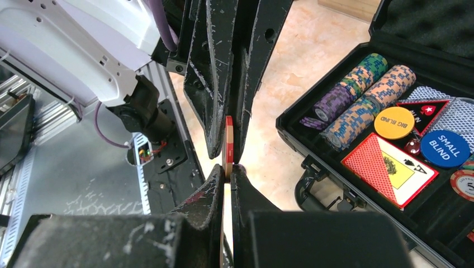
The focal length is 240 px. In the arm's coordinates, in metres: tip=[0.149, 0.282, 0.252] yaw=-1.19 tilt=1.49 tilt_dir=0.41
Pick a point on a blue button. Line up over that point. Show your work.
Blue button: pixel (445, 146)
Where the gripper would land: (230, 168)
Error right in the picture ≈ 0.204 m
Error up in the picture ≈ 0.091 m
Picture right, in the arm's axes = (cos(yaw), sin(yaw)) = (cos(-1.19), sin(-1.19)) = (0.372, -0.928)
Picture up, in the arm's axes = (-sin(yaw), cos(yaw)) = (0.928, 0.372)
Move = error right * picture right + error up * picture up = 0.204 * (0.372, -0.928) + 0.091 * (0.928, 0.372) = (0.160, -0.155) m
Target = tip + move = (0.149, 0.282) + (0.160, -0.155) = (0.309, 0.127) m
Distance to move = sqrt(0.160^2 + (-0.155)^2) = 0.223 m
Already lined up (within 0.02 m)? 0.223 >= 0.02, so no
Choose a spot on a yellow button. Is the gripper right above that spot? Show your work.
Yellow button: pixel (394, 124)
Where the gripper would land: (230, 168)
Error right in the picture ≈ 0.161 m
Error up in the picture ≈ 0.134 m
Picture right, in the arm's axes = (cos(yaw), sin(yaw)) = (cos(-1.19), sin(-1.19)) = (0.372, -0.928)
Picture up, in the arm's axes = (-sin(yaw), cos(yaw)) = (0.928, 0.372)
Move = error right * picture right + error up * picture up = 0.161 * (0.372, -0.928) + 0.134 * (0.928, 0.372) = (0.184, -0.100) m
Target = tip + move = (0.149, 0.282) + (0.184, -0.100) = (0.333, 0.182) m
Distance to move = sqrt(0.184^2 + (-0.100)^2) = 0.209 m
Lined up (within 0.02 m)? 0.209 >= 0.02, so no
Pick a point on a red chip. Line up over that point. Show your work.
Red chip: pixel (463, 176)
Where the gripper would land: (230, 168)
Error right in the picture ≈ 0.204 m
Error up in the picture ≈ 0.051 m, ignoring height (the point only appears below the landing spot because of the viewpoint)
Picture right, in the arm's axes = (cos(yaw), sin(yaw)) = (cos(-1.19), sin(-1.19)) = (0.372, -0.928)
Picture up, in the arm's axes = (-sin(yaw), cos(yaw)) = (0.928, 0.372)
Move = error right * picture right + error up * picture up = 0.204 * (0.372, -0.928) + 0.051 * (0.928, 0.372) = (0.123, -0.170) m
Target = tip + move = (0.149, 0.282) + (0.123, -0.170) = (0.272, 0.112) m
Distance to move = sqrt(0.123^2 + (-0.170)^2) = 0.210 m
Already lined up (within 0.02 m)? 0.210 >= 0.02, so no
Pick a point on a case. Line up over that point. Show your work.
Case: pixel (422, 29)
Where the gripper would land: (230, 168)
Error right in the picture ≈ 0.235 m
Error up in the picture ≈ 0.259 m
Picture right, in the arm's axes = (cos(yaw), sin(yaw)) = (cos(-1.19), sin(-1.19)) = (0.372, -0.928)
Picture up, in the arm's axes = (-sin(yaw), cos(yaw)) = (0.928, 0.372)
Move = error right * picture right + error up * picture up = 0.235 * (0.372, -0.928) + 0.259 * (0.928, 0.372) = (0.328, -0.122) m
Target = tip + move = (0.149, 0.282) + (0.328, -0.122) = (0.477, 0.160) m
Distance to move = sqrt(0.328^2 + (-0.122)^2) = 0.350 m
Already lined up (within 0.02 m)? 0.350 >= 0.02, so no
